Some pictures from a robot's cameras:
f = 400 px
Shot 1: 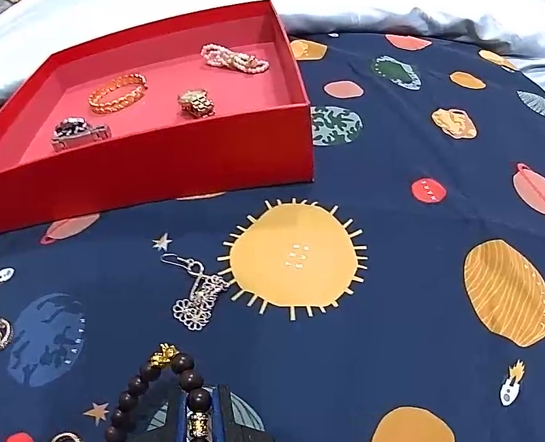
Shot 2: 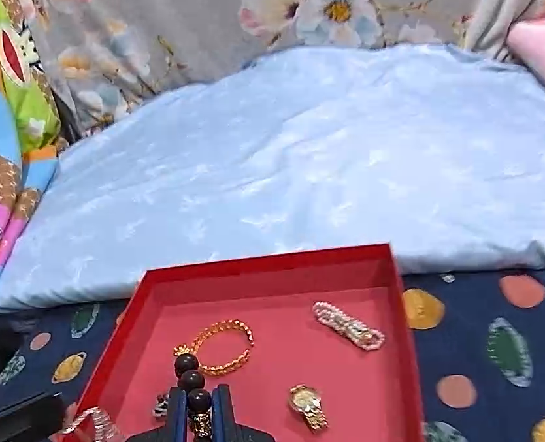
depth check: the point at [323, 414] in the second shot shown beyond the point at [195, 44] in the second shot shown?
nope
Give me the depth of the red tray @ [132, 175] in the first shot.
8.5 in
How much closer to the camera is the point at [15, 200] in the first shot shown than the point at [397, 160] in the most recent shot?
12.5 in
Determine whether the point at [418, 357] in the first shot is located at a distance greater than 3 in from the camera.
yep
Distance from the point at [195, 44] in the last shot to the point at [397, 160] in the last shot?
29.2 in
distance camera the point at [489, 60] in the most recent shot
35.2 in
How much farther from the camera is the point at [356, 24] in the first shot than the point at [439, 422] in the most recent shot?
5.7 in
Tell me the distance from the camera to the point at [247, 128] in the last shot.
29.7 in
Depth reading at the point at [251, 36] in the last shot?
40.1 in
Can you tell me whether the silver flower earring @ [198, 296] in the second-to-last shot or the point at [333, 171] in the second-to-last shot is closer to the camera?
the silver flower earring @ [198, 296] in the second-to-last shot
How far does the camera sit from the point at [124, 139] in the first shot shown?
7.8 in
